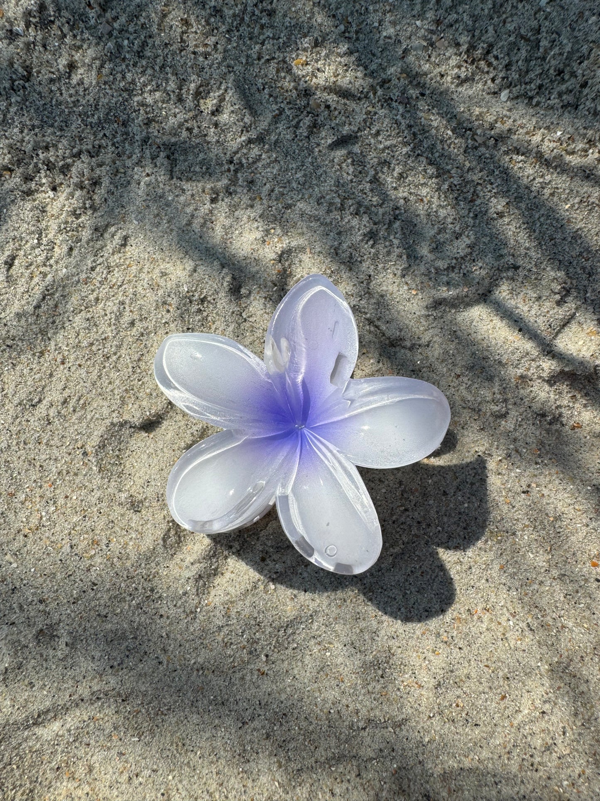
Q: Hey, how wide's the white petal located at (329, 511)?
A: About 2.4 cm
Q: How far off is the white petal located at (329, 511) from whoever took this picture?
A: About 16.3 cm
Q: Need the translucent acrylic petal located at (311, 345)'s length.
A: About 3.9 cm
Q: Is the plumeria shaped hair clip located at (294, 428) more than 3 cm in width?
A: Yep
Q: Could you tell me how far apart the plumeria shaped hair clip located at (294, 428) and the translucent acrylic petal located at (311, 345) really are?
A: About 2.3 cm
Q: From this photo, how wide is the translucent acrylic petal located at (311, 345)?
A: About 2.5 cm
